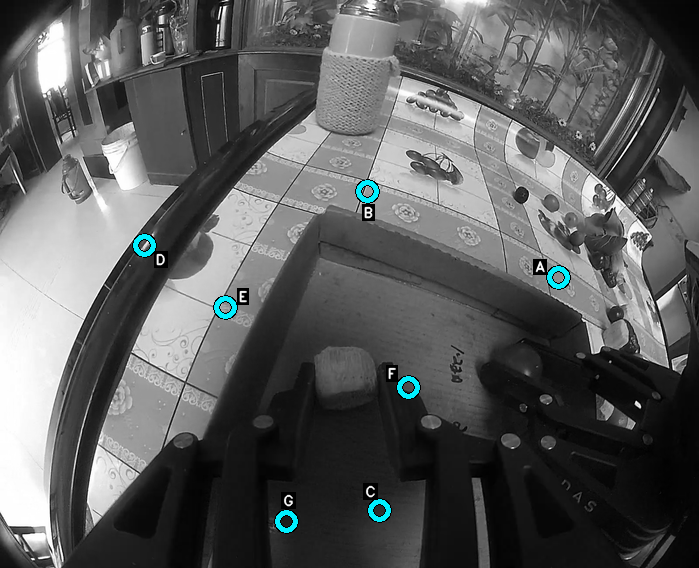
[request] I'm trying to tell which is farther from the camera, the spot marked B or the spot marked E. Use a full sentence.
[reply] Comparing how far the spot marked B and the spot marked E are from the camera, the farther is the spot marked B.
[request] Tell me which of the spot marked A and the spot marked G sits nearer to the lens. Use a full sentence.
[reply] Weighing the spot marked A against the spot marked G for camera distance, the nearer is the spot marked G.
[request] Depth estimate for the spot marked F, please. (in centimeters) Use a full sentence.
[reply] Along the camera's viewing axis, the spot marked F is 13.3 cm out.
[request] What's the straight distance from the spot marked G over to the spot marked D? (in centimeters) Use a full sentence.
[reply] The Euclidean distance from the spot marked G to the spot marked D measures 18.6 cm.
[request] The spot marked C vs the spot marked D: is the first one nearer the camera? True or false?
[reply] true
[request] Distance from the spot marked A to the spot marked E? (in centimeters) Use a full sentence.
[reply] Going straight from the spot marked E to the spot marked A covers 29.6 cm.
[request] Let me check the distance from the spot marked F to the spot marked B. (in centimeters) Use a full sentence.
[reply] The direct distance between the spot marked F and the spot marked B works out to 15.9 cm.
